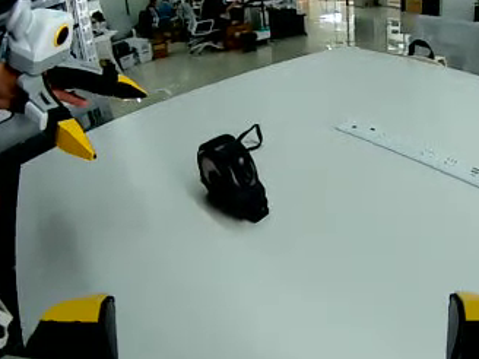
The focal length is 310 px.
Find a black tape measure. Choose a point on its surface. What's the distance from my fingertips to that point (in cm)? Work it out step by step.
Where the fingertips would meet: pixel (293, 293), depth ≈ 12.5 cm
Black tape measure: pixel (225, 161), depth ≈ 34.5 cm
Forward = object depth - fingertip depth = 34.5 - 12.5 = 22.0 cm
Right of the fingertips ≈ -7.0 cm
Down from the fingertips ≈ -5.2 cm
Straight-line distance = √(forward² + right² + down²) = √(22.0² + (-7.0)² + (-5.2)²) = 23.7 cm
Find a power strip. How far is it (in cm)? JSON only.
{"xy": [475, 175], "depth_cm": 39.9}
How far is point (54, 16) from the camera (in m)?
0.239
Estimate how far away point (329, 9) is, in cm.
556.7
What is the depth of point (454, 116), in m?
0.577
